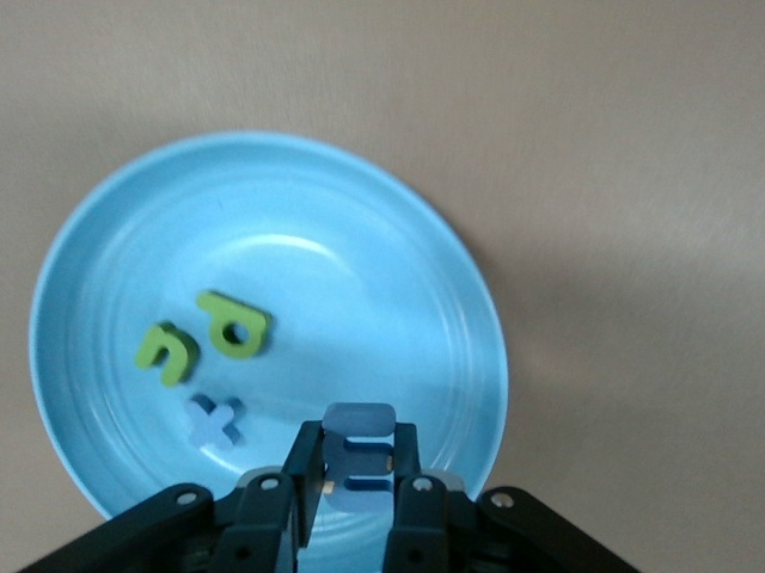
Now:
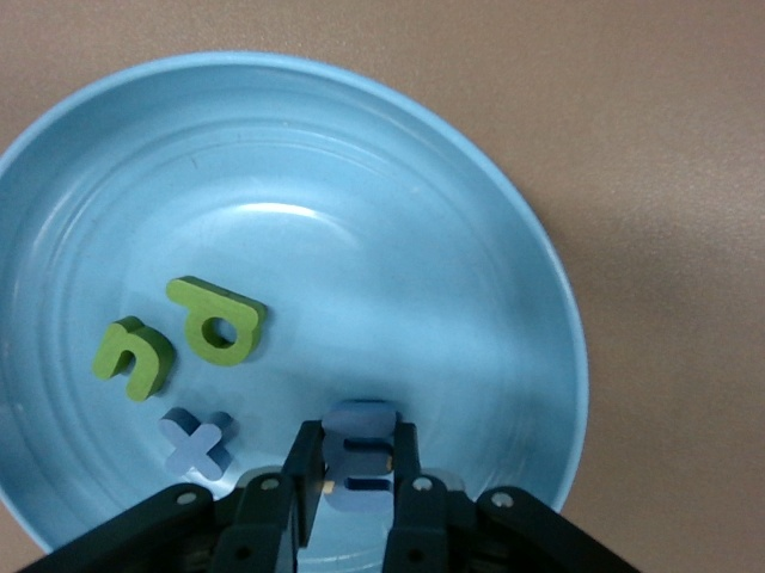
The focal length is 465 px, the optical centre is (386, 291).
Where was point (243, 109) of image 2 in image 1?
[259, 168]
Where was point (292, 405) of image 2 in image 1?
[289, 392]
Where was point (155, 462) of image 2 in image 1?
[180, 437]
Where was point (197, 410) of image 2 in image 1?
[214, 395]
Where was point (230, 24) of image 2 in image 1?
[250, 104]
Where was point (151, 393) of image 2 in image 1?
[179, 380]
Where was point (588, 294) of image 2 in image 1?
[517, 309]
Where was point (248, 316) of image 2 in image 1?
[257, 322]
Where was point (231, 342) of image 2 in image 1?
[244, 341]
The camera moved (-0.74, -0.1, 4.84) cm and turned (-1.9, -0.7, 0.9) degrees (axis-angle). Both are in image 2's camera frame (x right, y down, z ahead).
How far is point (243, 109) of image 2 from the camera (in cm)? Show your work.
Same point in image 1: (259, 168)
Lens distortion: small
Corrected for the turn = (259, 168) rotated by (1.9, 0.7, -0.9) degrees = (262, 154)
Parallax in y = 154 − 109 = 45 px
Pixels from centre = 154 − 291 = -137 px
Depth = (focal length × move down − pixels from centre × move ahead) ÷ parallax = (465 × (-0.1) − (-137) × 4.84) ÷ 45 = (-46.5 − (-663.08)) ÷ 45 = 616.58 ÷ 45 = 13.7 cm
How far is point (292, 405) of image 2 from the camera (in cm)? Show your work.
Same point in image 1: (289, 392)
Lens distortion: small
Corrected for the turn = (289, 392) rotated by (1.9, 0.7, -0.9) degrees = (297, 377)
Parallax in y = 377 − 405 = -28 px
Pixels from centre = 377 − 291 = 86 px
Depth = (focal length × move down − pixels from centre × move ahead) ÷ parallax = (465 × (-0.1) − 86 × 4.84) ÷ (-28) = (-46.5 − 416.24) ÷ (-28) = -462.74 ÷ (-28) = 16.5 cm
